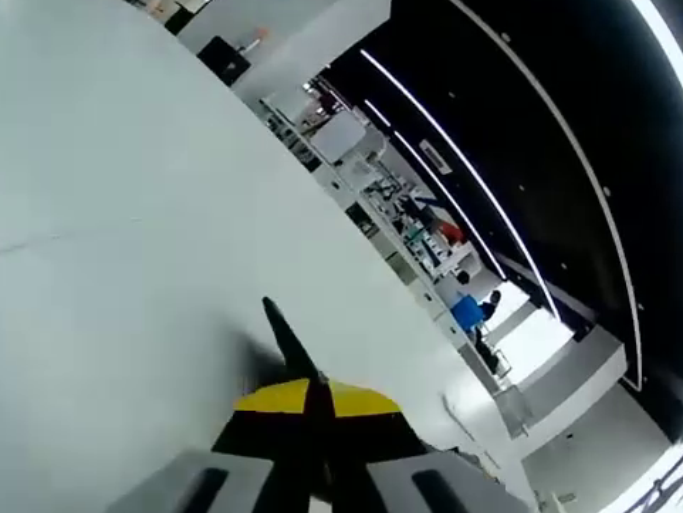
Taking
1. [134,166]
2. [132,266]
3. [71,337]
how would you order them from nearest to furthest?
[71,337], [132,266], [134,166]

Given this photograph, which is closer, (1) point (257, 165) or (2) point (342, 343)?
(2) point (342, 343)

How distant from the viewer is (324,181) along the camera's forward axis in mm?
2175

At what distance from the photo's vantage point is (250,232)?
280 millimetres

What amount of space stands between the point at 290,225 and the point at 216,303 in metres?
0.247

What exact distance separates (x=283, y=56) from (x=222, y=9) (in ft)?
2.541

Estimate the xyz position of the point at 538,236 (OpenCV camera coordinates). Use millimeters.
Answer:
(3279, -317, 4161)

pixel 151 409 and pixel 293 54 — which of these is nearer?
pixel 151 409

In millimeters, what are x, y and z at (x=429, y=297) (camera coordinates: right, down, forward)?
(723, 334, 2363)

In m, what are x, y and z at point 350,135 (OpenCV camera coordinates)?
(0.076, -0.906, 2.126)

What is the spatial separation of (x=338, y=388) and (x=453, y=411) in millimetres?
447

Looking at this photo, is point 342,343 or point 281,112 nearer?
point 342,343

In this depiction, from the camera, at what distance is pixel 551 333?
4657 millimetres

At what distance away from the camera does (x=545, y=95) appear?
195.9 cm

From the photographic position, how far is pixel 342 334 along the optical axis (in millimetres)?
298

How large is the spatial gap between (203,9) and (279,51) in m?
0.947

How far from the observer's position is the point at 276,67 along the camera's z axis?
2.073m

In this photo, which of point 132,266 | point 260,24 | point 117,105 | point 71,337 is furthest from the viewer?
point 260,24

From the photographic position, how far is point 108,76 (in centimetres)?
21.7

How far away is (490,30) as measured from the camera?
1.798 m

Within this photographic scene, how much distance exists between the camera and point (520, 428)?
2.137 m

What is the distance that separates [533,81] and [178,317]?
3.036 m

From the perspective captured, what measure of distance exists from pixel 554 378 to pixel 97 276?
499.4 centimetres
